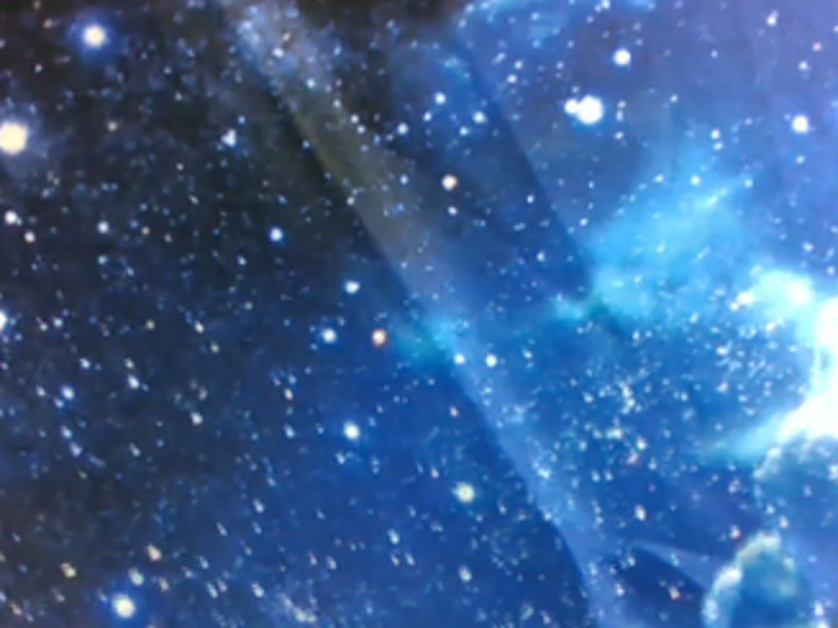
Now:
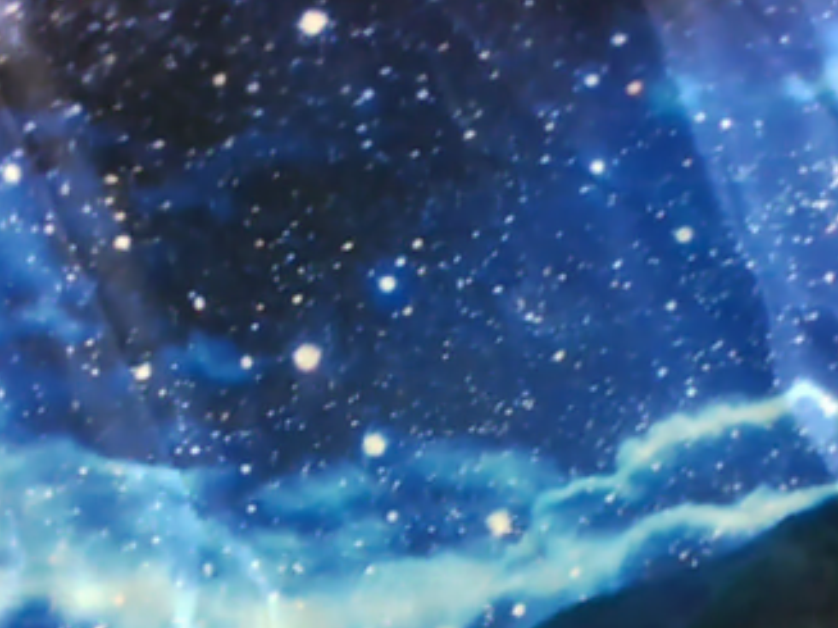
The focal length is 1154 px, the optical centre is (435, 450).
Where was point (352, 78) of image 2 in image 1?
[46, 377]
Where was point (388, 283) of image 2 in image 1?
[125, 609]
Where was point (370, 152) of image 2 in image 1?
[81, 459]
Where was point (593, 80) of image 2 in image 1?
[331, 335]
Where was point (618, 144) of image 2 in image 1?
[372, 403]
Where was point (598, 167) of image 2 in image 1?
[353, 432]
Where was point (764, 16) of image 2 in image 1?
[514, 235]
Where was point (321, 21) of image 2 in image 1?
[0, 320]
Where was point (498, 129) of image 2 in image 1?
[229, 407]
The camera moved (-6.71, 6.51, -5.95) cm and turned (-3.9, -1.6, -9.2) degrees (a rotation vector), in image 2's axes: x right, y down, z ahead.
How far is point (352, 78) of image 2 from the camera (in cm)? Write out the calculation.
Match in image 1: (46, 377)
Lens distortion: small
Without the rotation = (46, 377) rotated by (3.9, 1.6, 9.2) degrees = (101, 240)
Shift in x = 101 - 352 = -251 px
Pixels from centre = 101 - 435 = -334 px
Depth = (focal length * move right - pixels from centre * move ahead) / shift = (1154 * (-6.71) - (-334) * (-5.95)) / (-251) = (-7743.34 - 1987.3) / (-251) = -9730.64 / (-251) = 38.8 cm
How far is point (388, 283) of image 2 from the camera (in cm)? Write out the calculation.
Match in image 1: (125, 609)
Lens distortion: small
Without the rotation = (125, 609) rotated by (3.9, 1.6, 9.2) degrees = (146, 481)
Shift in x = 146 - 388 = -242 px
Pixels from centre = 146 - 435 = -289 px
Depth = (focal length * move right - pixels from centre * move ahead) / shift = (1154 * (-6.71) - (-289) * (-5.95)) / (-242) = (-7743.34 - 1719.55) / (-242) = -9462.89 / (-242) = 39.1 cm
